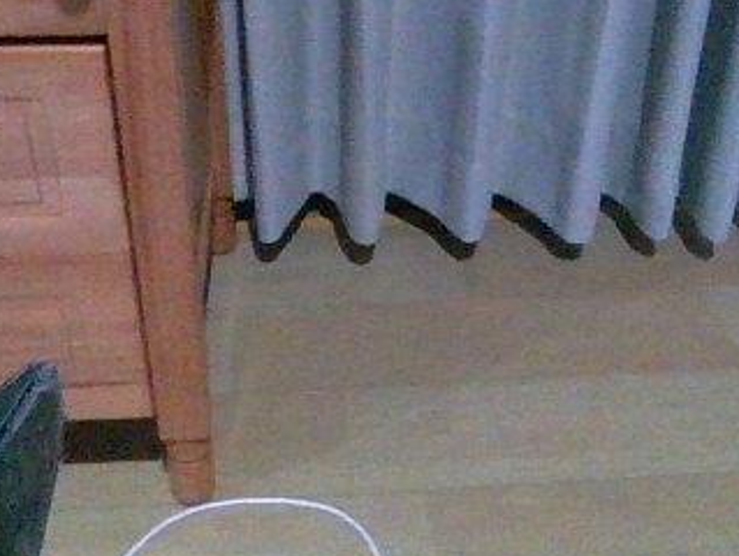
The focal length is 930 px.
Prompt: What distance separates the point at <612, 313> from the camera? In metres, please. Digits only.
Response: 1.050

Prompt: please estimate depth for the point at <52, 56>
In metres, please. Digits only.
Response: 0.525

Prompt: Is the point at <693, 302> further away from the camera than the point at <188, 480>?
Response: yes

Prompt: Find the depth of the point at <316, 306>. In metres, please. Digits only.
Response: 1.055

